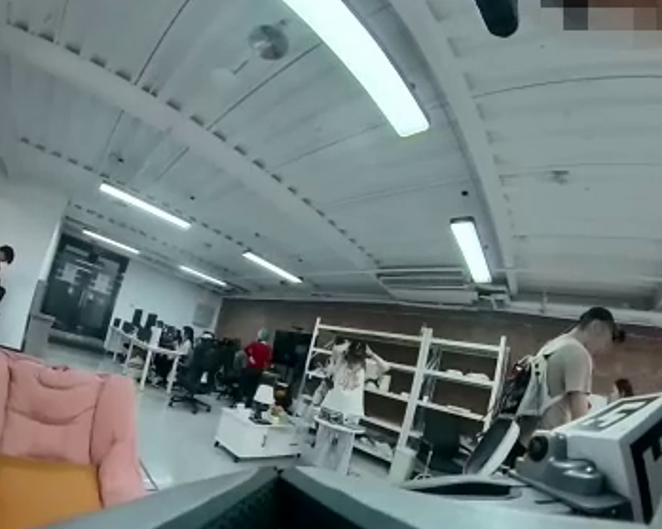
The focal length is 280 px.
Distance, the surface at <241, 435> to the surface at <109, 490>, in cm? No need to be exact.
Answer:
208 cm
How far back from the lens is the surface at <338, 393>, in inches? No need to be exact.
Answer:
103 in
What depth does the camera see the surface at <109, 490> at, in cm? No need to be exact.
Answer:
51 cm
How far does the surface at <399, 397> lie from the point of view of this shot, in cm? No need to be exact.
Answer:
369 cm
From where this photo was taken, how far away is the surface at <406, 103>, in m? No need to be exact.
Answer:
1.49 m
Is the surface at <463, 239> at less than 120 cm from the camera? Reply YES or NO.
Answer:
NO
